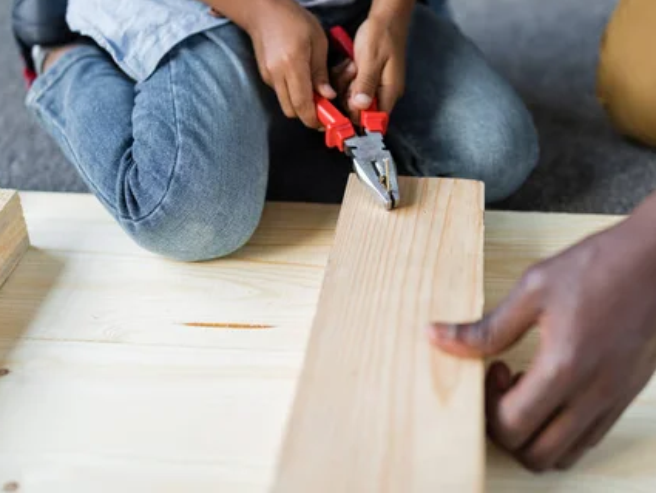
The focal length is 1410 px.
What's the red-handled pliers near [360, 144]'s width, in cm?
5.0

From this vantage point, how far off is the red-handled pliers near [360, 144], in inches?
43.7

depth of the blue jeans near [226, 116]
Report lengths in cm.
118.2

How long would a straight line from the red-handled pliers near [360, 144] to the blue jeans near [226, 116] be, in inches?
5.4

